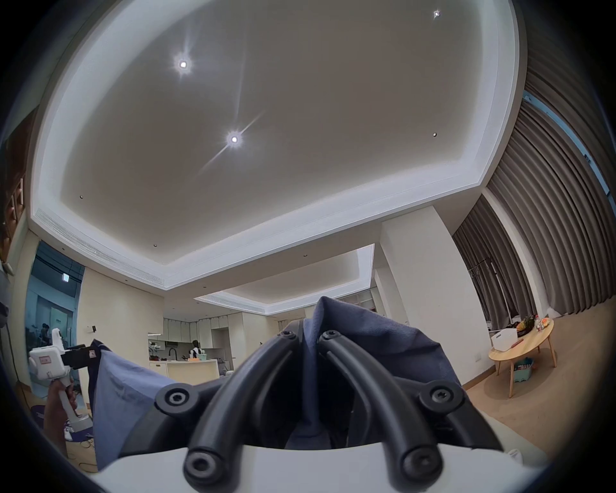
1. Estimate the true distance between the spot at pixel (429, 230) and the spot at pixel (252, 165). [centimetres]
Around 218 centimetres, point to point.
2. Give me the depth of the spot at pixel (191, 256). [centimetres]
258 centimetres, roughly.
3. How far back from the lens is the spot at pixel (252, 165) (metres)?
Roughly 1.54 metres.
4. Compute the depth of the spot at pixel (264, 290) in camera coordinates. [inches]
Close to 183 inches.
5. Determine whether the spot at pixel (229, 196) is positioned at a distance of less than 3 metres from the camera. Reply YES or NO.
YES
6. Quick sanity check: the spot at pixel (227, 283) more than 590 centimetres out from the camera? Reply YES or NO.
NO
